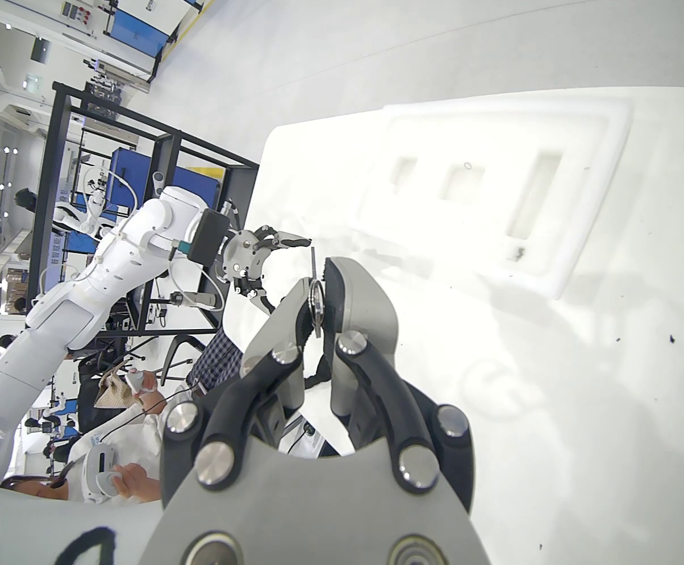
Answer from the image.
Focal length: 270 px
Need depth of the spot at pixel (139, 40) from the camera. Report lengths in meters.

3.828m

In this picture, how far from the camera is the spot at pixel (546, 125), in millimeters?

283mm

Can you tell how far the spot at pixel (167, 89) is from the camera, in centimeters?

407.5cm

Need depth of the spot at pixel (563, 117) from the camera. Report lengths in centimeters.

27.2cm

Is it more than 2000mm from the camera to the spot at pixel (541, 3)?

no

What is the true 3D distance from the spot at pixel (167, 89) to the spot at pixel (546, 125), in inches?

226.5in

